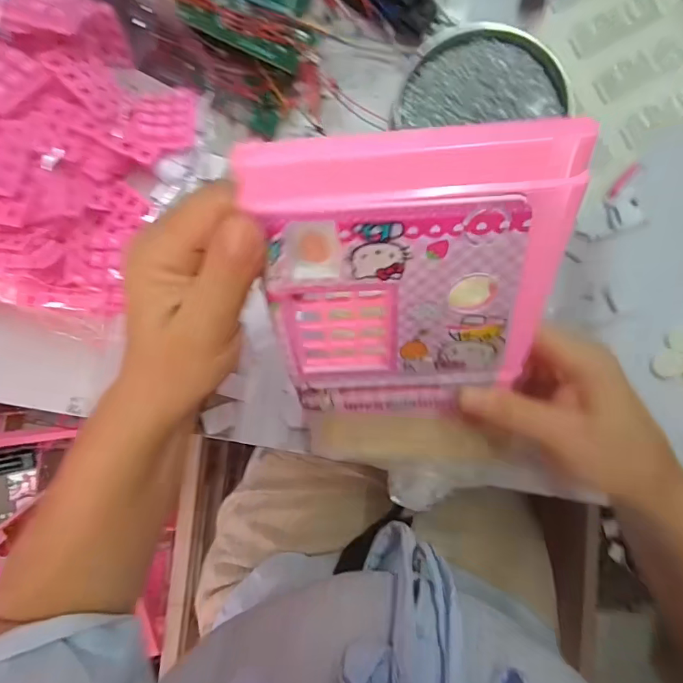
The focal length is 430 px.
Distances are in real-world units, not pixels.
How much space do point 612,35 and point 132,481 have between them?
1.644 ft

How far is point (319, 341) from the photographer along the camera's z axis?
0.223 metres

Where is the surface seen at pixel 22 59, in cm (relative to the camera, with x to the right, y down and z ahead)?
(-23.0, -20.3, 32.2)

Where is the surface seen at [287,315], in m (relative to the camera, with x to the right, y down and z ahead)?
(-0.026, -0.012, 0.206)

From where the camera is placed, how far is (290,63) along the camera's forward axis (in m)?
0.344

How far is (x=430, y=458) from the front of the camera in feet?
1.062

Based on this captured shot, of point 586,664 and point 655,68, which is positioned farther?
point 586,664

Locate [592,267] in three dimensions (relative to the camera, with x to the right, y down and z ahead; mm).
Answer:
(205, -60, 354)

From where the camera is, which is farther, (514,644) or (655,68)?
(655,68)

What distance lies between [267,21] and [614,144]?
11.76 inches

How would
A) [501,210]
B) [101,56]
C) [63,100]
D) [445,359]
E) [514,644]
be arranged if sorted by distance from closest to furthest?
1. [501,210]
2. [445,359]
3. [514,644]
4. [63,100]
5. [101,56]

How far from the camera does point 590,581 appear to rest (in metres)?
0.564

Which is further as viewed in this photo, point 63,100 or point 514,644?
point 63,100

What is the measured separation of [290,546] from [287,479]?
2.46 inches

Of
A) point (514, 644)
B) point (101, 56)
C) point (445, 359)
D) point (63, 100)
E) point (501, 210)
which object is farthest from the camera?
point (101, 56)

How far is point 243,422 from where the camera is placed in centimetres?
37.1

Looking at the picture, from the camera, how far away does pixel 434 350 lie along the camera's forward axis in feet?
0.717

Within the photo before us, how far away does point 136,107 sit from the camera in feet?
1.184

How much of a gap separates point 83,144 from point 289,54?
175mm

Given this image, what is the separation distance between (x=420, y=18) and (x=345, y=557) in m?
0.455

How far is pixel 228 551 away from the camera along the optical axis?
17.03 inches

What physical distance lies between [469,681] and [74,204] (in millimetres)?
409

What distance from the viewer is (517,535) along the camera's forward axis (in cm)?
44.7
